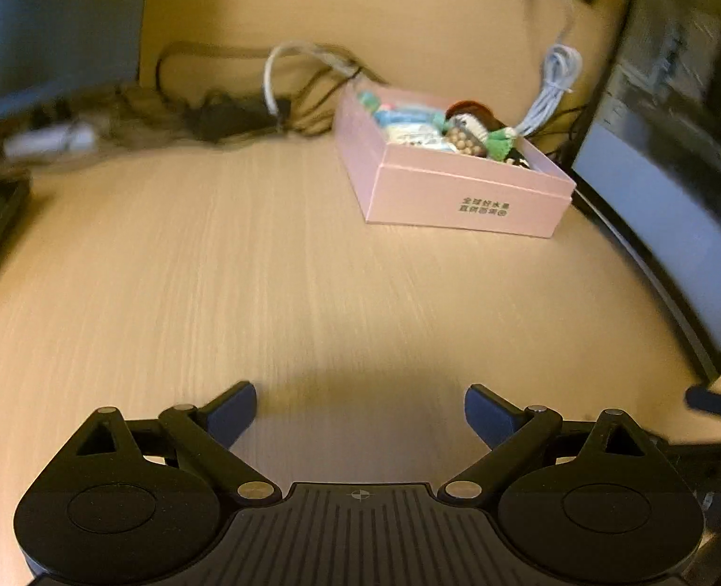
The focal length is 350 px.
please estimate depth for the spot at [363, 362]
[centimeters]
20.9
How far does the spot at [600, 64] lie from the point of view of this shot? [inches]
12.6
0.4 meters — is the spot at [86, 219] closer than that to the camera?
Yes
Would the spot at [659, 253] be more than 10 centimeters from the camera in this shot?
Yes
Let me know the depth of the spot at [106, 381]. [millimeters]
160
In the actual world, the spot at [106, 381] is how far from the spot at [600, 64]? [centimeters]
61.9
